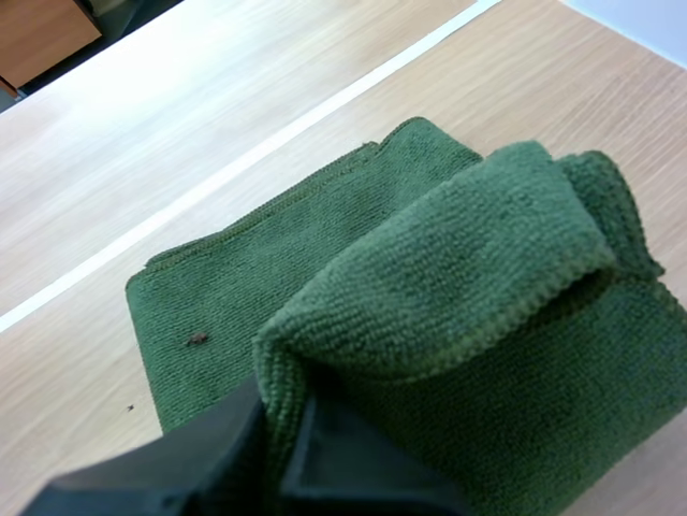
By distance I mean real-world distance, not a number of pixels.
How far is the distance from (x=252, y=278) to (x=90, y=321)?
0.118 meters

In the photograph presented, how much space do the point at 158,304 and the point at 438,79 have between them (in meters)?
0.220

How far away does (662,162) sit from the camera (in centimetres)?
20.9

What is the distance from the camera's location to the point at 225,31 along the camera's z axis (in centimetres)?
34.6

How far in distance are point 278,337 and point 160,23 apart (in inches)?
15.91

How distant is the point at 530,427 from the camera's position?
0.388ft

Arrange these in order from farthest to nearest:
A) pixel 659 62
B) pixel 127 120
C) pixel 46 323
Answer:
pixel 127 120, pixel 46 323, pixel 659 62

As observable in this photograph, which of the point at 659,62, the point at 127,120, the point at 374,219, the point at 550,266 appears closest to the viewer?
the point at 550,266

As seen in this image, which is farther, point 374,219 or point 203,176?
point 203,176

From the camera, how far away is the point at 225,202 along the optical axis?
0.266m

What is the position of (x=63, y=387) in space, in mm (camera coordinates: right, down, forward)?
(-163, 72, 237)

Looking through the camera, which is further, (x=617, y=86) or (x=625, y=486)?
(x=617, y=86)

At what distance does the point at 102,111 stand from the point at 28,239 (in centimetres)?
11.9

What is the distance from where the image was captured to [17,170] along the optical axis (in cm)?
33.3

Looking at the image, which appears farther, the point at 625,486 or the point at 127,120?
the point at 127,120

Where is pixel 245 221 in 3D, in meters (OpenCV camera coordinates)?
(-0.058, -0.022, 0.235)

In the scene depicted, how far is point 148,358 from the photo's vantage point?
0.713 feet

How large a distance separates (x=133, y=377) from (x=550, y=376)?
0.211 meters

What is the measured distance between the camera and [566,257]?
3.03 inches

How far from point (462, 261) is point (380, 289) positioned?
0.018 meters

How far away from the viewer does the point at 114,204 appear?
290mm

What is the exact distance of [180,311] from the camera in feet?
0.716

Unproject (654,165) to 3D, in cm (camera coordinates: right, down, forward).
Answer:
(15.6, -4.9, 20.9)
